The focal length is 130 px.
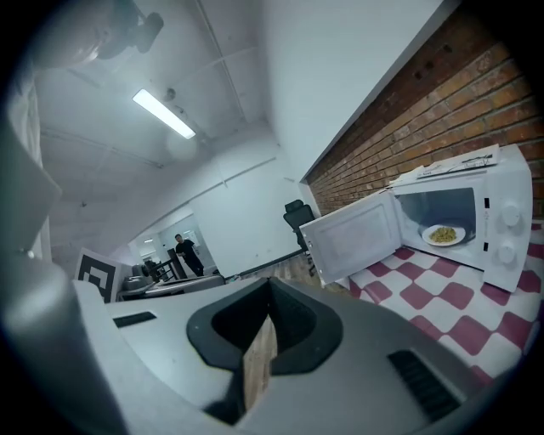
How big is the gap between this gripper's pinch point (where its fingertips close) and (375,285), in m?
0.425

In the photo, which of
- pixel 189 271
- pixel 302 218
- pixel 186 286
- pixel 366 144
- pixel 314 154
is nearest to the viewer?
pixel 186 286

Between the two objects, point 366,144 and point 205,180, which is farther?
point 205,180

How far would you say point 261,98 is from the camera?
1889 mm

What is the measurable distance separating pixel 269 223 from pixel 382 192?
235.2 cm

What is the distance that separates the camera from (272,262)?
8.876 feet

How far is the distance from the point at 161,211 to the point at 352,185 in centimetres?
402.9

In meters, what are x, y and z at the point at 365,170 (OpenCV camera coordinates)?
(0.747, -0.367, 0.856)

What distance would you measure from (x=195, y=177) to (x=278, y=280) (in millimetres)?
3266

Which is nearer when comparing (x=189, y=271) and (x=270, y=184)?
(x=270, y=184)

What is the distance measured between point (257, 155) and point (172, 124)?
1.687m

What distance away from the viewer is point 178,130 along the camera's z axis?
1.538 m

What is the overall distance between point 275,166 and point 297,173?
504 millimetres

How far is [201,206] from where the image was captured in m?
2.721

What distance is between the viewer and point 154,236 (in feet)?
9.435

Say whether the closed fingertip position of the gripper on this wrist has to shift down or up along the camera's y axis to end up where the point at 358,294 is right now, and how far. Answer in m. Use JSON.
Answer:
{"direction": "down", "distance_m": 0.212}

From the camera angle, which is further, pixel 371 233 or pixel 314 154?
pixel 314 154

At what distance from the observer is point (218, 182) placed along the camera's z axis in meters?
2.661

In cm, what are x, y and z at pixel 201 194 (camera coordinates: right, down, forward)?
(-159.6, -49.1, 270.5)

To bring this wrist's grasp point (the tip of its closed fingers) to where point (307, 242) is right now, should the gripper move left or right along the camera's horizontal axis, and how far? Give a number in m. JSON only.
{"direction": "right", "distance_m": 0.134}

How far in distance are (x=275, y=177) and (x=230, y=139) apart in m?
1.381

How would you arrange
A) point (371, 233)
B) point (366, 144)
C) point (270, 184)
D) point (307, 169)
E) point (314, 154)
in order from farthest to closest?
point (270, 184), point (307, 169), point (314, 154), point (366, 144), point (371, 233)

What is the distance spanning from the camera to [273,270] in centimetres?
243.3

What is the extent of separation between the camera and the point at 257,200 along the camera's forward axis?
2.658m

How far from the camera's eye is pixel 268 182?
262.7 cm

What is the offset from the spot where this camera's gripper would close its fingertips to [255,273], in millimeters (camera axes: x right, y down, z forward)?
(-340, 1167, 2470)

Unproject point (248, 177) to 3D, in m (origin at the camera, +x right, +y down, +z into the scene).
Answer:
(-0.492, -0.817, 2.639)
